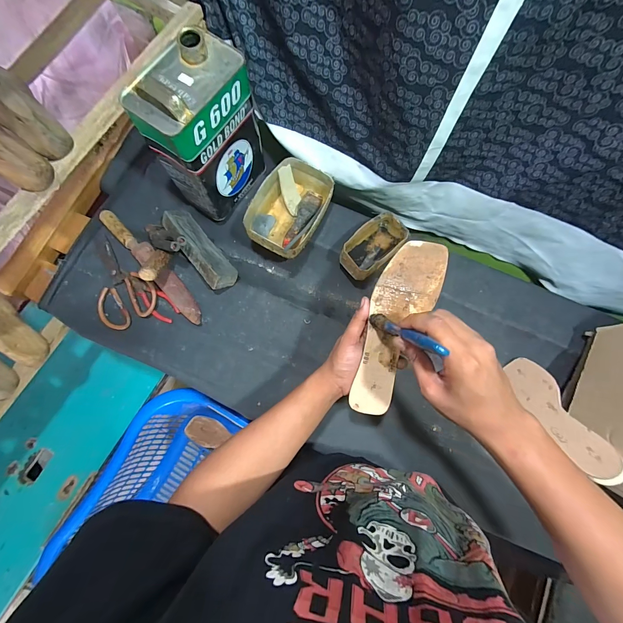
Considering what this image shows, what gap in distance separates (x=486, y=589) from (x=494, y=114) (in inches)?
26.01

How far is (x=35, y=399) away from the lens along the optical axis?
2.704 feet

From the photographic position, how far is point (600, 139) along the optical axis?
514 millimetres

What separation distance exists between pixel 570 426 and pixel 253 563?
1.641 feet

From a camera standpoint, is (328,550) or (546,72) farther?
(546,72)

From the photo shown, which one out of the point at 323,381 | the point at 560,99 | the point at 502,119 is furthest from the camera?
the point at 502,119

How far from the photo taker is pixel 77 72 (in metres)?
0.823

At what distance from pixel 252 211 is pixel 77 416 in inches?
29.05

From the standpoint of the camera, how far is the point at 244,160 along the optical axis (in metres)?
0.580

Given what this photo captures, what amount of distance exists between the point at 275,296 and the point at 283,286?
1.74 inches

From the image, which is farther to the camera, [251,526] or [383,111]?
[383,111]

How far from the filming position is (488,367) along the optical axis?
27.9 centimetres

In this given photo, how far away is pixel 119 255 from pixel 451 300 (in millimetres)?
671

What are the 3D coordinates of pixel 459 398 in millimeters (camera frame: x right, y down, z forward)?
(139, 82, 288)

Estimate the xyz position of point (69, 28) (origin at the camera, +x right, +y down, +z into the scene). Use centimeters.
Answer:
(-43.0, -50.3, 54.5)

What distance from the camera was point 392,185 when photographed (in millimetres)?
750

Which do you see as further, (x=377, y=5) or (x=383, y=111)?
(x=383, y=111)

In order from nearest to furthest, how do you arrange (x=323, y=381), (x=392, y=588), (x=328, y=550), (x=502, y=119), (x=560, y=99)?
(x=392, y=588) < (x=328, y=550) < (x=323, y=381) < (x=560, y=99) < (x=502, y=119)

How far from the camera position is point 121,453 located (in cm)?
76.6

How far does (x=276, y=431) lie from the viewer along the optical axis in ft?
1.312

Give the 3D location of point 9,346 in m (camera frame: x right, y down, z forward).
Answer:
(-0.534, 0.061, 0.542)

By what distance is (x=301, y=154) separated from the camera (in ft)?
2.499

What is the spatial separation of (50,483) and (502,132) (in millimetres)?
1297
